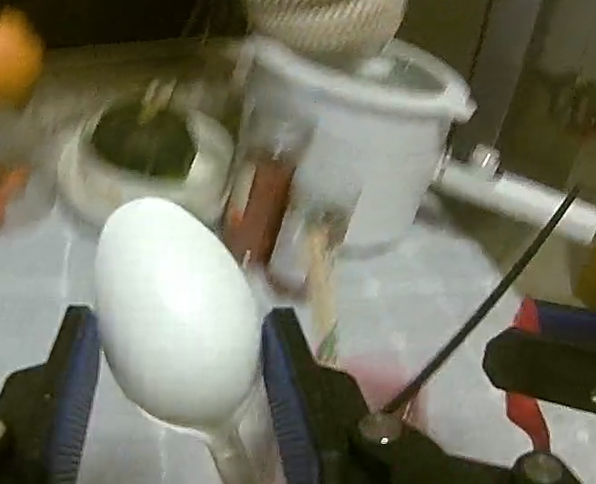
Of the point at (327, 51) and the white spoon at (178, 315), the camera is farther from the point at (327, 51).
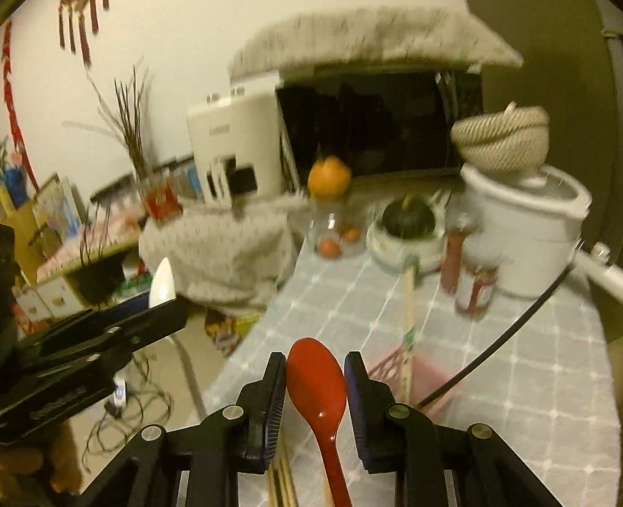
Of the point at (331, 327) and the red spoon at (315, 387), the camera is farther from the point at (331, 327).
